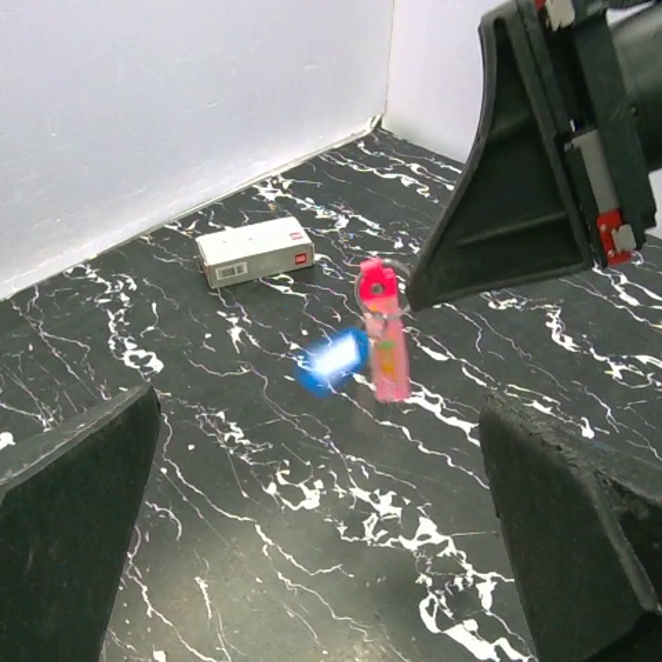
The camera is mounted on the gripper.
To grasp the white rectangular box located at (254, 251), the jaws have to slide left.
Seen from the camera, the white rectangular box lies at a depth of 55.2 cm.
